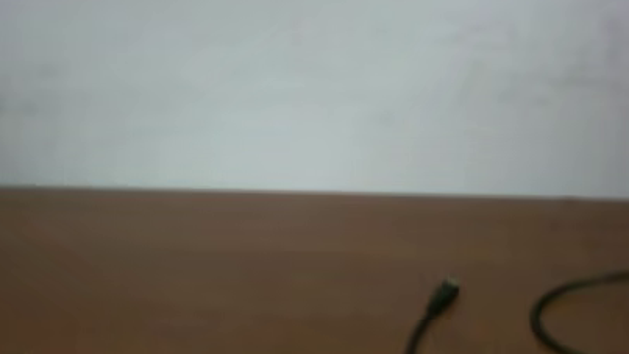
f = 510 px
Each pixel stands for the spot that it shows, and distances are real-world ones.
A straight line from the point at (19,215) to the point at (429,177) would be 55.1 cm long.
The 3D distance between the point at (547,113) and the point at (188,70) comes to 42.7 cm.
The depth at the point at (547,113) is 57.4 cm.
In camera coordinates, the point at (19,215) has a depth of 67.1 cm.
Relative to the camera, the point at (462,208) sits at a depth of 59.7 cm.
